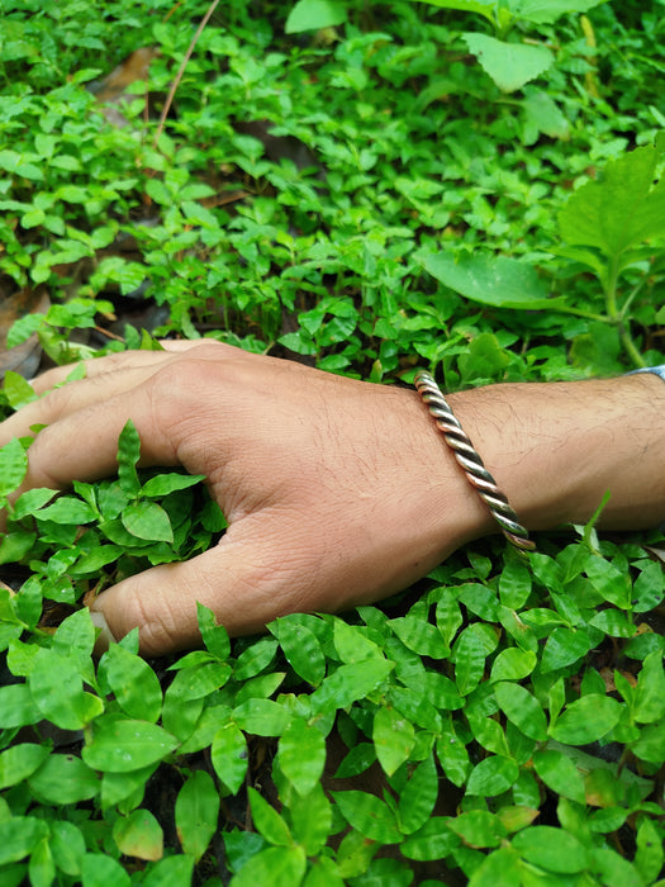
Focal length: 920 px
the plant stem at [620, 314] width across: 0.6 cm
the spiral metal bangle at [471, 463] estimated length: 6.3 cm
3D dist the plant stem at [620, 314] to the spiral metal bangle at [471, 463]: 11.6 cm
